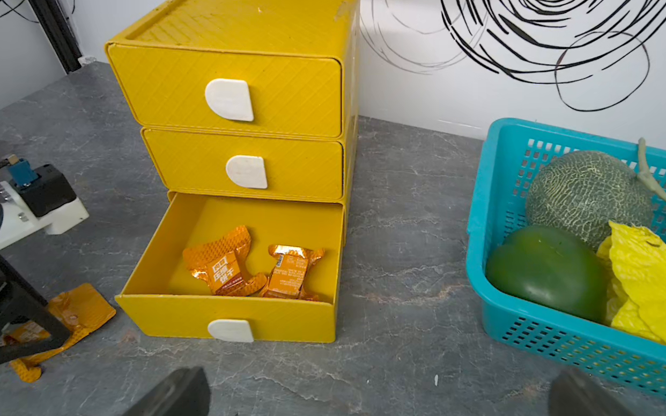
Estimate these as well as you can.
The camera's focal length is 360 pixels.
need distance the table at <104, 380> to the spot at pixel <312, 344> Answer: 182 millimeters
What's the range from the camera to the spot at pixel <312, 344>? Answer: 363 millimeters
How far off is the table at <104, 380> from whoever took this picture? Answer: 356 millimeters
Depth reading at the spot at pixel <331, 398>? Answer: 329 millimeters
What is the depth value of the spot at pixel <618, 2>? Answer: 417 millimeters
